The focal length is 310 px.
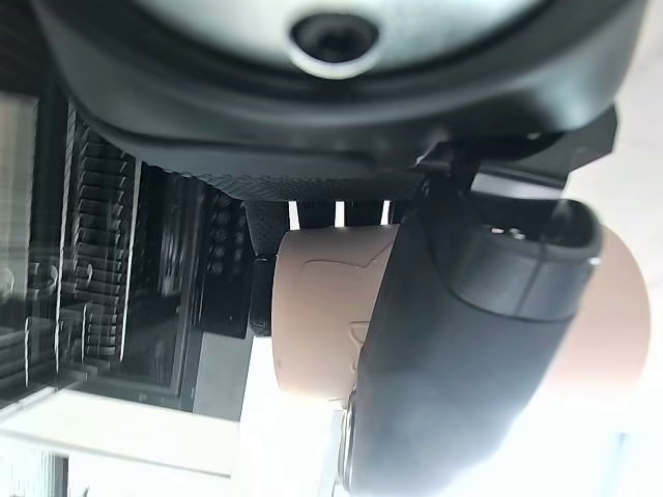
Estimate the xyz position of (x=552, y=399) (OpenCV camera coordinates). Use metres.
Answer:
(0.060, 0.040, 0.091)

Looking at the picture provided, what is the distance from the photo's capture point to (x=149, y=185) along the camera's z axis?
0.464 meters

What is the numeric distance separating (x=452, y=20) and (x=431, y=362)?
6.3 centimetres

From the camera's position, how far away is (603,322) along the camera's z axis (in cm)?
9.1

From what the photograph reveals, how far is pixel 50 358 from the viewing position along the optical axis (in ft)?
1.446

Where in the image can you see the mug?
[312,311]

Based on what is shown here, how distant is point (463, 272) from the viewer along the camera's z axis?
62mm

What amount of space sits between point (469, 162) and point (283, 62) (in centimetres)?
3.8

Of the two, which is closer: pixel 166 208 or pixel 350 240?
pixel 350 240

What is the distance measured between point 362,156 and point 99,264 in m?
0.548

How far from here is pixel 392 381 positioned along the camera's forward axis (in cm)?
7.8

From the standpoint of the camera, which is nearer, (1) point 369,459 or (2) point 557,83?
(2) point 557,83

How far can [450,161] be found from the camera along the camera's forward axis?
0.063m

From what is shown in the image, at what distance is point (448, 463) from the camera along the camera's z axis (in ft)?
0.258

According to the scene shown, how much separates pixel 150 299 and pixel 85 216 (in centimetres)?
15.1

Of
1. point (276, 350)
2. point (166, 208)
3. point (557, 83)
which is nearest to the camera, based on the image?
point (557, 83)

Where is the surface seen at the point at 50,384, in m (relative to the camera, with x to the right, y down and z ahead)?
(-0.402, 0.169, 0.420)

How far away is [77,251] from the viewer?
1.504 feet
